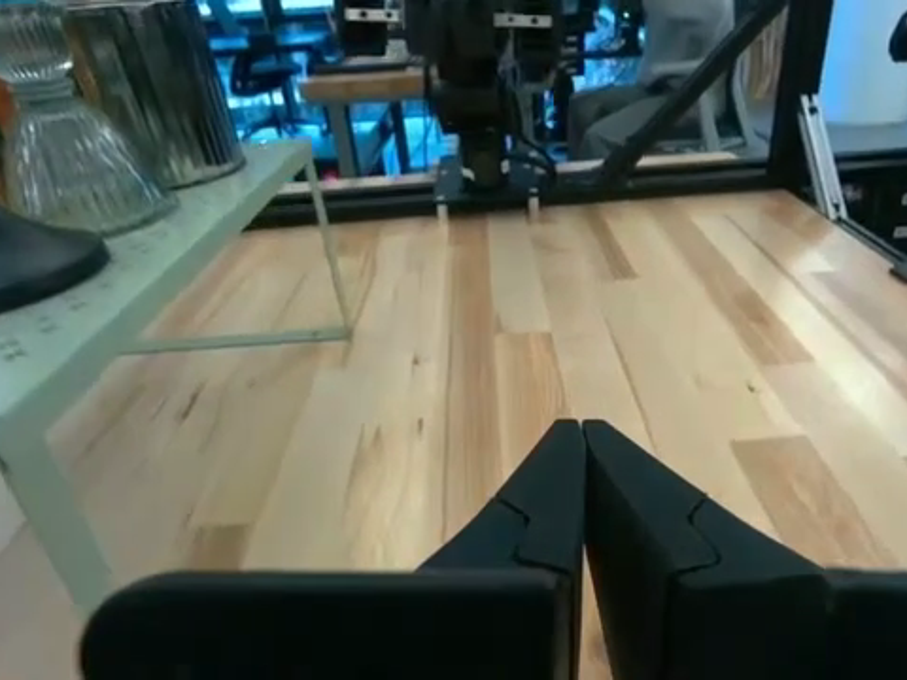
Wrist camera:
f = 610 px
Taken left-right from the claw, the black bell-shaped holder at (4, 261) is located 18.8 centimetres to the left.
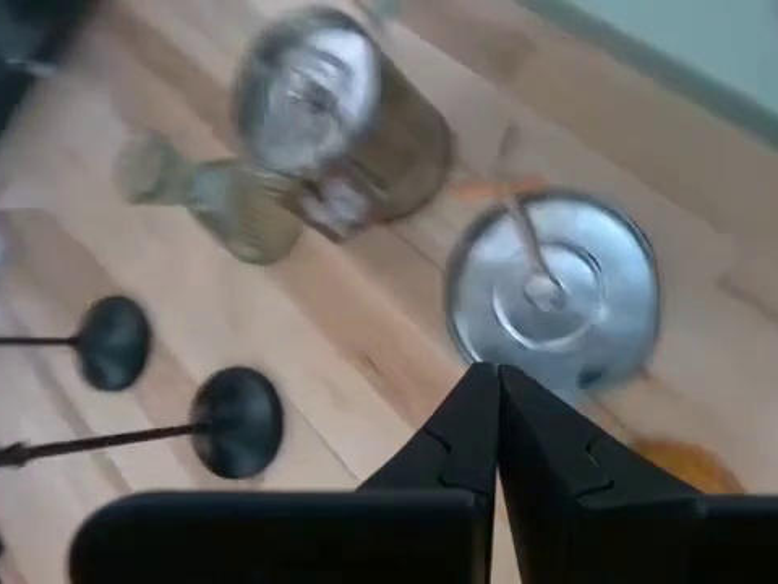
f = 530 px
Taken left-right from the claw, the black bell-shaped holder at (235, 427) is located 13.7 centimetres to the left.
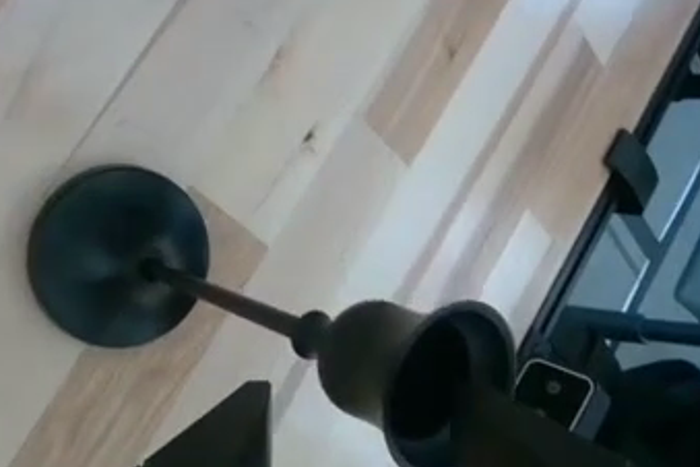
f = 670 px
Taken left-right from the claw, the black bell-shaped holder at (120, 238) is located 7.5 centimetres to the left.
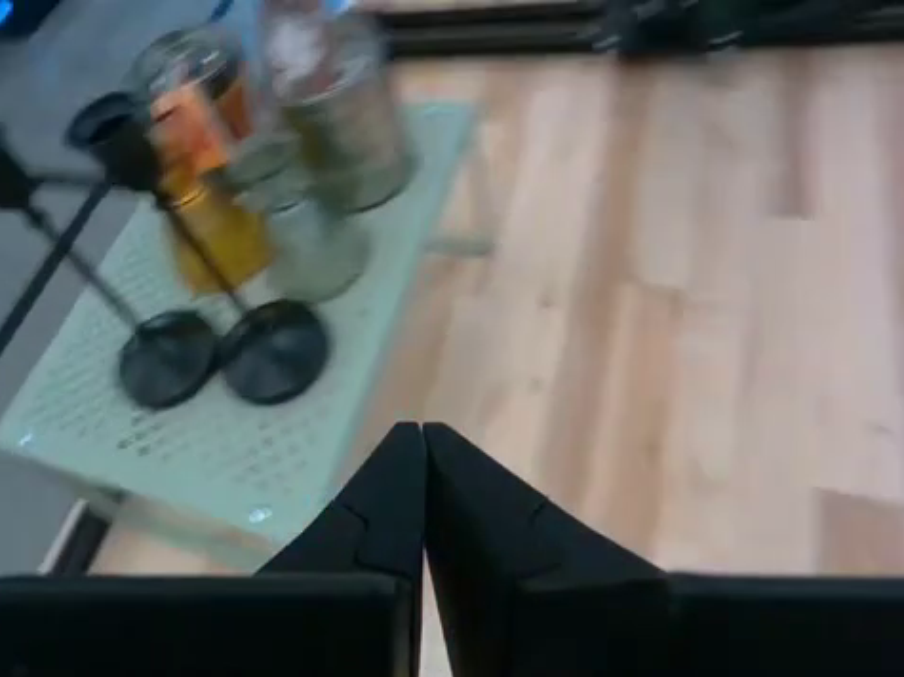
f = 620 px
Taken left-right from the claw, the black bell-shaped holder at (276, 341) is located 6.0 centimetres to the left.
